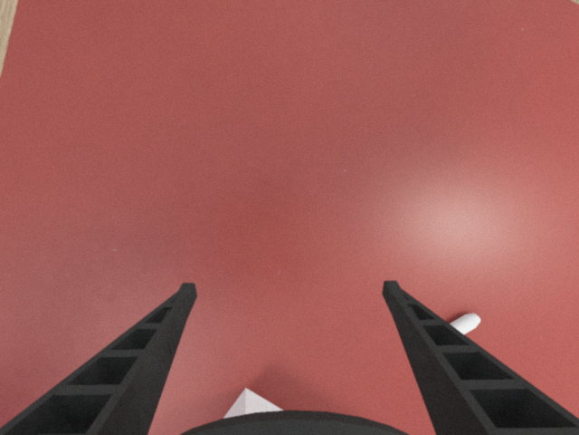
The distance from the camera to pixel <322, 16> comes out to 21.4 cm.
Between pixel <496, 128> and pixel <105, 119>, the nearer to the camera turns out to be pixel <105, 119>.
From the viewpoint of this photo, pixel <377, 338> is 24.7 cm away.
From the look of it, pixel <369, 286> is 24.1 cm from the camera.
The distance from the camera to pixel <8, 180> comes out to 19.4 cm.
Pixel <105, 119> and pixel <322, 16> are 17.6 cm apart.
